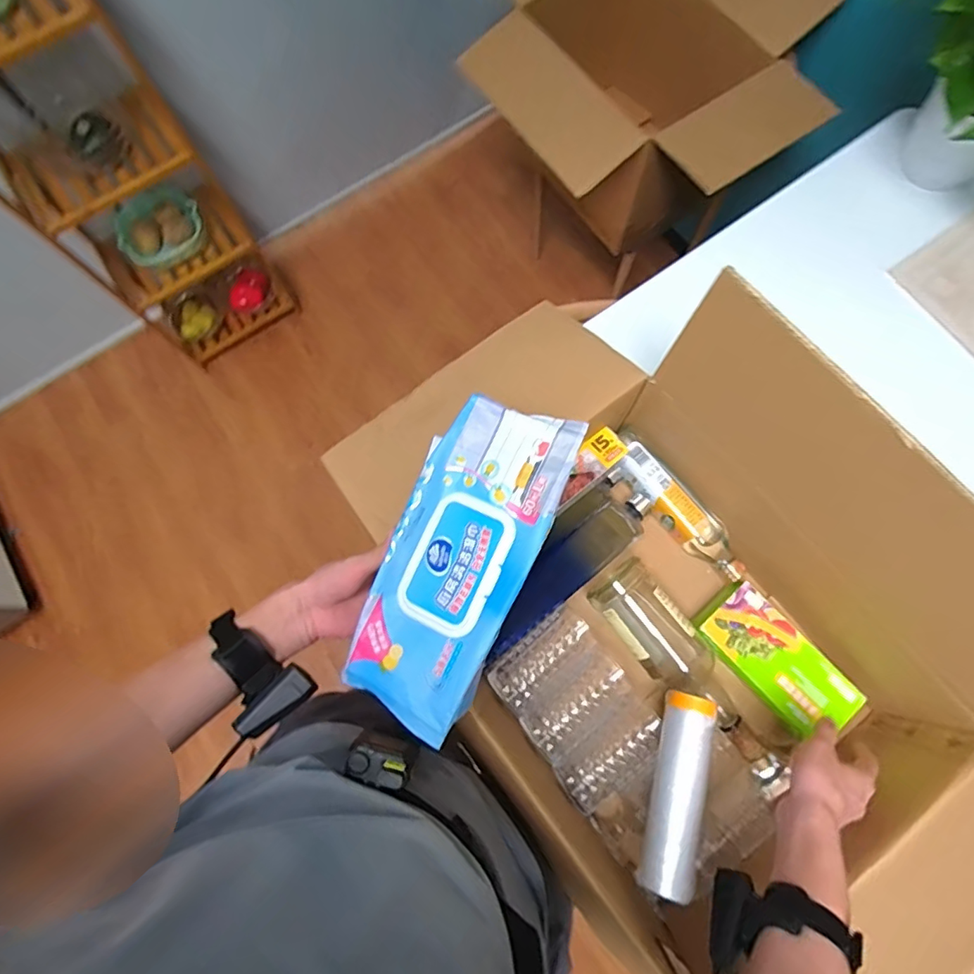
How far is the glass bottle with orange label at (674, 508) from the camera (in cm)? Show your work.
Edges: (622, 435), (738, 582)
True span ≈ 25.4 cm
Span in pixels = √((738 − 622)² + (582 − 435)²) = 187 px
Focal length ≈ 530 px
Depth = focal length × true span ÷ span in pixels = 530 × 25.4 ÷ 187 = 72.0 cm
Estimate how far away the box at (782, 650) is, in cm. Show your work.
Edges: (720, 604), (844, 730)
True span ≈ 22.5 cm
Span in pixels = √((844 − 720)² + (730 − 604)²) = 177 px
Depth = focal length × true span ÷ span in pixels = 530 × 22.5 ÷ 177 = 67.4 cm
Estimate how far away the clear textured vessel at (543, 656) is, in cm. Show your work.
Edges: (579, 615), (498, 697)
True span ≈ 14.8 cm
Span in pixels = √((579 − 498)² + (697 − 615)²) = 115 px
Depth = focal length × true span ÷ span in pixels = 530 × 14.8 ÷ 115 = 68.2 cm
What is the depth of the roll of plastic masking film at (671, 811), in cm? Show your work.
Edges: (689, 693), (663, 902)
True span ≈ 23.0 cm
Span in pixels = √((689 − 663)² + (902 − 693)²) = 211 px
Depth = focal length × true span ÷ span in pixels = 530 × 23.0 ÷ 211 = 57.8 cm
